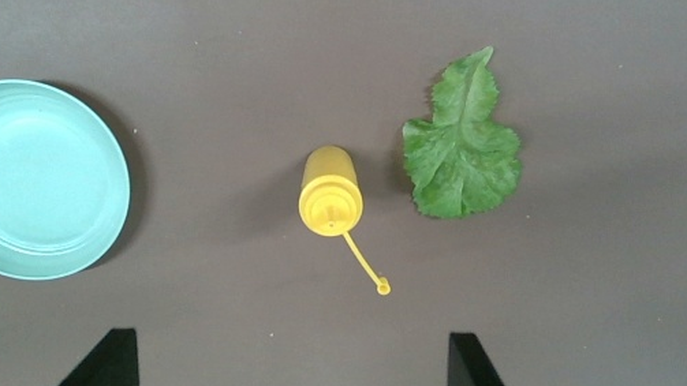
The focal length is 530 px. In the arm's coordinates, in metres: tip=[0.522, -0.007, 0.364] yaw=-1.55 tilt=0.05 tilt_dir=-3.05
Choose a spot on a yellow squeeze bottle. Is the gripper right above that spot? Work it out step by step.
Yellow squeeze bottle: pixel (331, 198)
Spot straight below the gripper: (314, 174)
Error right in the picture ≈ 0.013 m
Error up in the picture ≈ -0.010 m
Picture right, in the arm's axes = (cos(yaw), sin(yaw)) = (cos(-1.55), sin(-1.55)) = (0.021, -1.000)
Picture up, in the arm's axes = (-sin(yaw), cos(yaw)) = (1.000, 0.021)
Move = error right × picture right + error up × picture up = 0.013 × (0.021, -1.000) + (-0.010) × (1.000, 0.021) = (-0.010, -0.013) m
New position = tip + move = (0.522, -0.007) + (-0.010, -0.013) = (0.512, -0.020) m
Distance to move = √((-0.010)² + (-0.013)²) = 0.016 m
Lined up (within 0.02 m)? 0.016 < 0.02, so yes
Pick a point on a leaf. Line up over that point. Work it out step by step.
Leaf: pixel (460, 162)
Spot straight below the gripper: (314, 174)
Error right in the picture ≈ 0.142 m
Error up in the picture ≈ -0.013 m (as if seen from straight overhead; perspective puts the point's pixel above the landing spot)
Picture right, in the arm's axes = (cos(yaw), sin(yaw)) = (cos(-1.55), sin(-1.55)) = (0.021, -1.000)
Picture up, in the arm's axes = (-sin(yaw), cos(yaw)) = (1.000, 0.021)
Move = error right × picture right + error up × picture up = 0.142 × (0.021, -1.000) + (-0.013) × (1.000, 0.021) = (-0.010, -0.142) m
New position = tip + move = (0.522, -0.007) + (-0.010, -0.142) = (0.512, -0.149) m
Distance to move = √((-0.010)² + (-0.142)²) = 0.142 m
Lined up already (within 0.02 m)? 0.142 ≥ 0.02, so no
